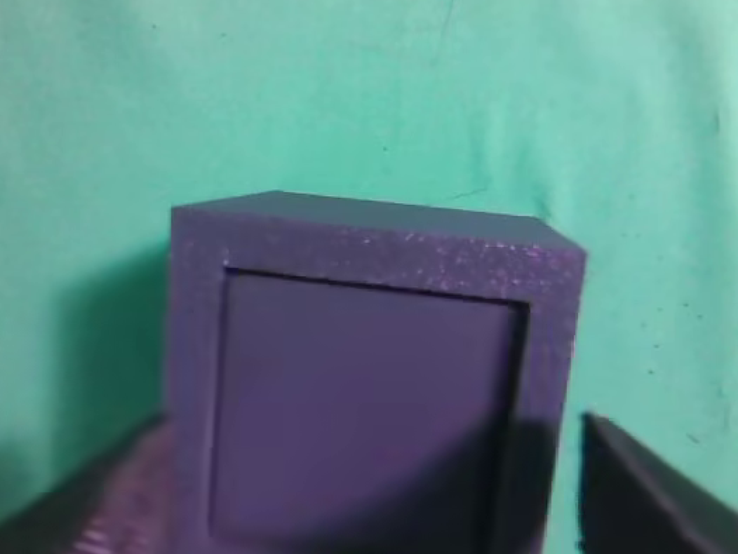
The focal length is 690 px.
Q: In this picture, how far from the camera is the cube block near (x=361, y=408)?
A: ~14.5 cm
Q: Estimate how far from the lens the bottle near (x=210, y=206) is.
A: No bottle in view, so I can't say.
